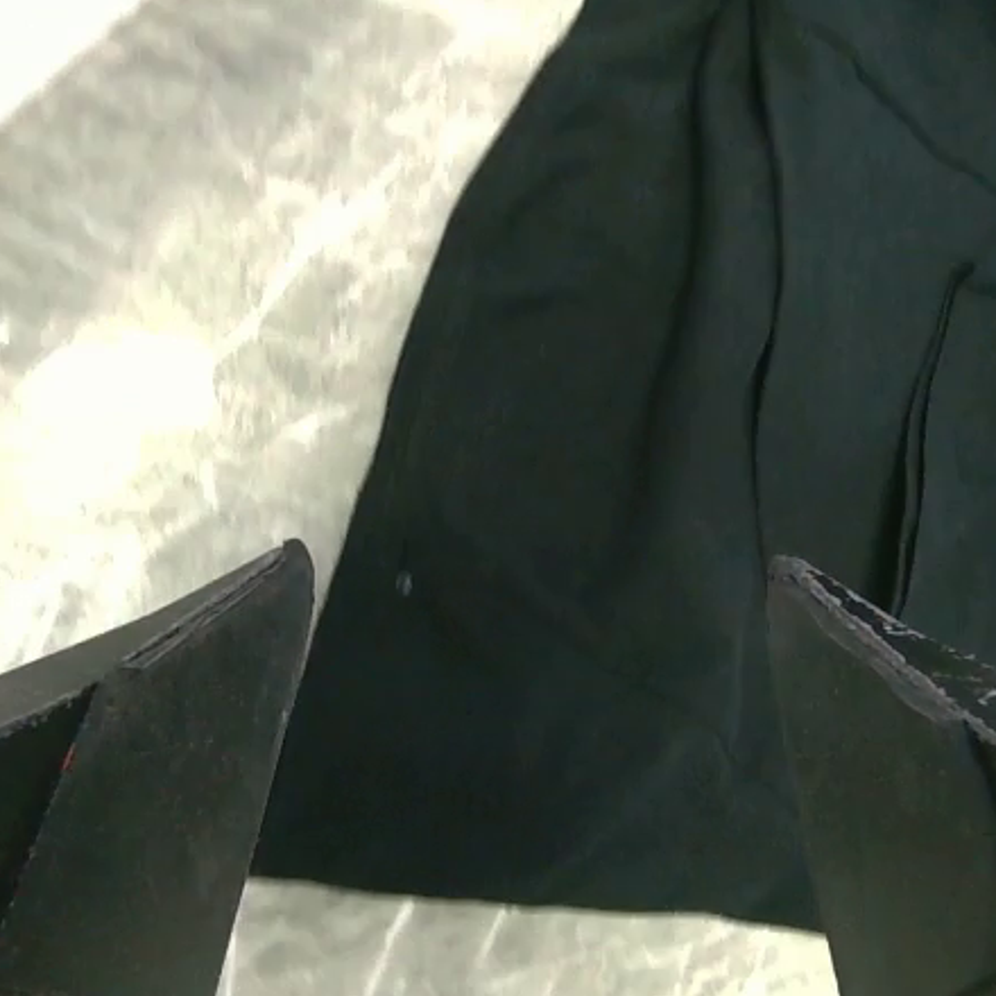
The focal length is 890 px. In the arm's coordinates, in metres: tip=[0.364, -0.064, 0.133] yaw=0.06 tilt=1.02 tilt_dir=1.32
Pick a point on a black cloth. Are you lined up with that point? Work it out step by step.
Black cloth: at (834, 268)
Where the gripper would land if it went straight down: (373, 553)
Error right in the picture: about 0.161 m
Error up in the picture: about 0.103 m
Picture right, in the arm's axes = (cos(yaw), sin(yaw)) = (cos(0.06), sin(0.06)) = (0.998, 0.060)
Picture up, in the arm's axes = (-sin(yaw), cos(yaw)) = (-0.060, 0.998)
Move = error right * picture right + error up * picture up = 0.161 * (0.998, 0.060) + 0.103 * (-0.060, 0.998) = (0.154, 0.112) m
New position = tip + move = (0.364, -0.064) + (0.154, 0.112) = (0.518, 0.048) m
Distance to move = sqrt(0.154^2 + 0.112^2) = 0.190 m
Lined up (within 0.02 m)? 0.190 >= 0.02, so no
